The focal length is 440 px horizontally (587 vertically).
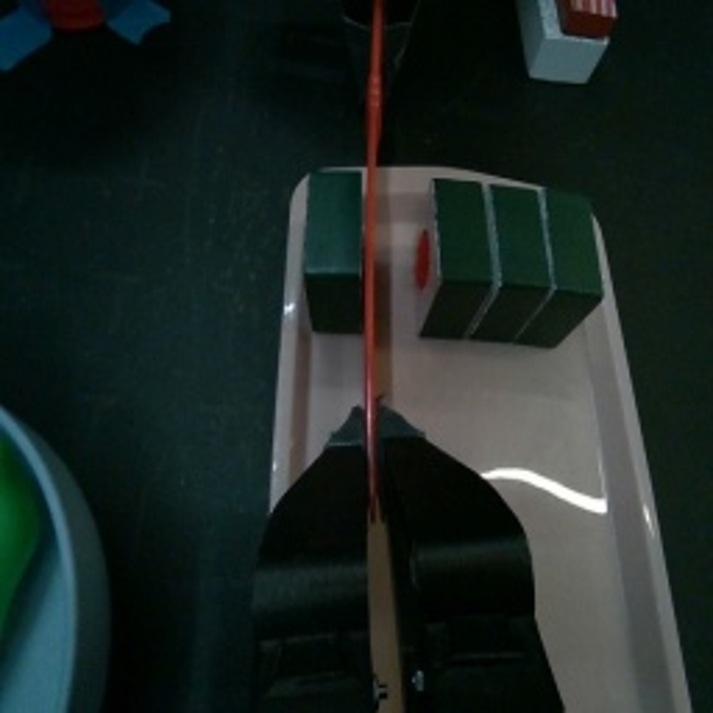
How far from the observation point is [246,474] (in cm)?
16.3

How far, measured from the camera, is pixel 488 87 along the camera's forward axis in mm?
234

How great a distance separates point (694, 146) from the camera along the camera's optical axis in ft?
0.777

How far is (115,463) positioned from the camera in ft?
0.522

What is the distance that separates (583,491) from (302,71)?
0.199 meters

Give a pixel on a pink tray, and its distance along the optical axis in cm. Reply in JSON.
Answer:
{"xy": [569, 569], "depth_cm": 16.3}

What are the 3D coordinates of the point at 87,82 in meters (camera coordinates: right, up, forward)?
(-0.126, 0.100, 0.207)

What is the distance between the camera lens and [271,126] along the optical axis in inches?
8.29

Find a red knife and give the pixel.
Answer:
[371,168]

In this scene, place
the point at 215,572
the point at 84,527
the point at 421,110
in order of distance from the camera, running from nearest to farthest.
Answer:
the point at 84,527, the point at 215,572, the point at 421,110

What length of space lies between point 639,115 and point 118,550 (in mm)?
300

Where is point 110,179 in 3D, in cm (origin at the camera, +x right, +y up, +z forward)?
(-10.7, 6.1, 19.3)

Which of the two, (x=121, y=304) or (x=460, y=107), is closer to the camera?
(x=121, y=304)

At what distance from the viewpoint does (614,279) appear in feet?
0.673

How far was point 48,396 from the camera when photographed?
0.163 m

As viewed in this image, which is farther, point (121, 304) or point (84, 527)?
point (121, 304)

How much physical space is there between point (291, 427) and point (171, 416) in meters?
0.047

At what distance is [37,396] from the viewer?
16.3 cm

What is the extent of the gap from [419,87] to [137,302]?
161 mm

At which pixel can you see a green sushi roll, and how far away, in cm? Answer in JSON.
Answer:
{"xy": [505, 257], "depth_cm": 15.4}
